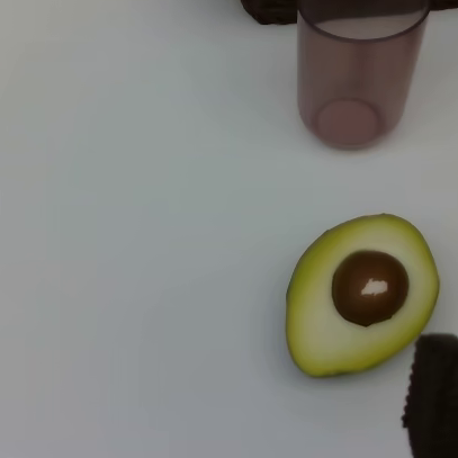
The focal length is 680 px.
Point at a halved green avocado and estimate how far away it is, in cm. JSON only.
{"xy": [362, 296], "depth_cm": 28.9}
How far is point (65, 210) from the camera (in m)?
0.383
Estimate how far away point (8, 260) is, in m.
0.369
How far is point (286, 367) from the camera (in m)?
0.321
